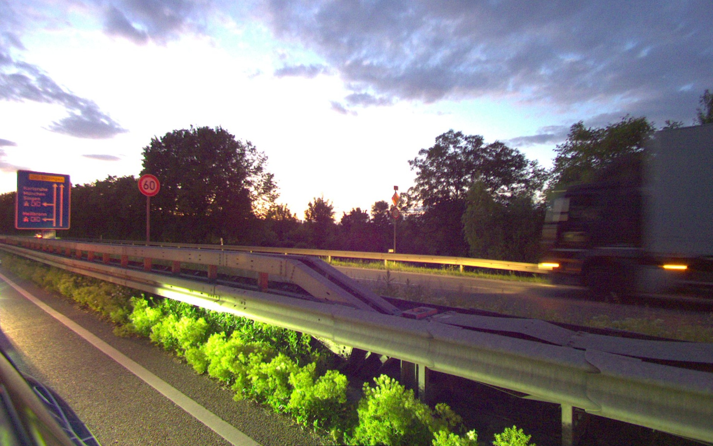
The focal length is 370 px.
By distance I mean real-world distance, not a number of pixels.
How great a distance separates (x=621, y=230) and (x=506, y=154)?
26881mm

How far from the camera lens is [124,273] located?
271 inches

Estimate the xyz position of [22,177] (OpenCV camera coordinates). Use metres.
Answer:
(-18.64, -2.43, 21.02)

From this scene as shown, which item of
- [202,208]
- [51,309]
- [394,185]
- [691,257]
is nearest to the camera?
[51,309]

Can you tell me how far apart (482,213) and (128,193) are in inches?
1858

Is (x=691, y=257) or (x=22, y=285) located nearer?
(x=691, y=257)

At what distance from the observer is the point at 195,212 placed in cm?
3442

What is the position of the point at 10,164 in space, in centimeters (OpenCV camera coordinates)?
(-1895, -309, 2061)

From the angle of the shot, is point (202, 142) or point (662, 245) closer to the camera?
point (662, 245)

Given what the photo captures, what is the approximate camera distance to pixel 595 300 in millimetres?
9334

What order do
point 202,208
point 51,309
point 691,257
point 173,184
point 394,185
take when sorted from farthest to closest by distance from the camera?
point 173,184 → point 202,208 → point 394,185 → point 691,257 → point 51,309

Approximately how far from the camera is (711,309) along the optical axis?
827 cm

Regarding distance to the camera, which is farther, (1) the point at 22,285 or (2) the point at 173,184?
(2) the point at 173,184

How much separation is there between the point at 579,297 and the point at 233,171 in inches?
1415

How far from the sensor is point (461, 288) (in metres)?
11.2

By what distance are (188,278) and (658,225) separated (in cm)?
1001

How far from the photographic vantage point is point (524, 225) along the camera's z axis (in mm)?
17898

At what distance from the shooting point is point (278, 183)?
122 ft

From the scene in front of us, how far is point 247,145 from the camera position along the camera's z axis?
3616 cm

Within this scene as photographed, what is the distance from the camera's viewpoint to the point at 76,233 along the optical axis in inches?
2695

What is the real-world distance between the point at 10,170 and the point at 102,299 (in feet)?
68.6

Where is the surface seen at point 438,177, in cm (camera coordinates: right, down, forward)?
(791, -390, 3365)

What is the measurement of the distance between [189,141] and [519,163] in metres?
30.5
